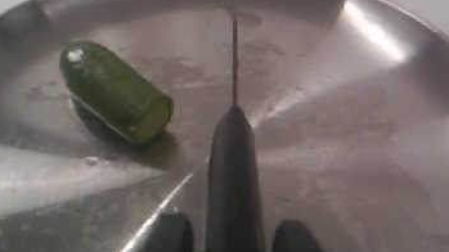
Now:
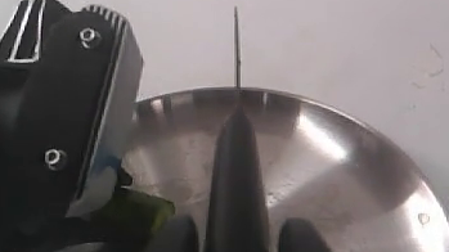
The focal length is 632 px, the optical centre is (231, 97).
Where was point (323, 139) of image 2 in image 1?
[373, 35]
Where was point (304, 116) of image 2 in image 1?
[352, 7]
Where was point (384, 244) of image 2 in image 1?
[441, 159]
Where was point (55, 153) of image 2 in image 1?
moved
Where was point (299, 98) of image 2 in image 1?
out of view
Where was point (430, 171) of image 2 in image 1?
out of view
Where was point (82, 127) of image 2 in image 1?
moved
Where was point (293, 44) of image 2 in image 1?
out of view
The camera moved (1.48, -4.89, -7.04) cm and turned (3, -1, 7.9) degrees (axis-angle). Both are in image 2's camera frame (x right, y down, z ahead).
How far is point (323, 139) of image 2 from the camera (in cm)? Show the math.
In image 1: (373, 35)
Lens distortion: small
With the camera's turn undone = (373, 35) rotated by (-3, 1, -7.9) degrees = (376, 48)
Shift in y = 48 - 139 = -91 px
Pixels from centre = 48 - 97 = -49 px
Depth = (focal length * move down - pixels from centre * move ahead) / shift = (632 * (-4.89) - (-49) * (-7.04)) / (-91) = (-3090.48 - 344.96) / (-91) = -3435.44 / (-91) = 37.8 cm
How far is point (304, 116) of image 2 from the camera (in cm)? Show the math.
In image 1: (352, 7)
Lens distortion: small
With the camera's turn undone = (352, 7) rotated by (-3, 1, -7.9) degrees = (351, 24)
Shift in y = 24 - 116 = -92 px
Pixels from centre = 24 - 97 = -73 px
Depth = (focal length * move down - pixels from centre * move ahead) / shift = (632 * (-4.89) - (-73) * (-7.04)) / (-92) = (-3090.48 - 513.92) / (-92) = -3604.4 / (-92) = 39.2 cm
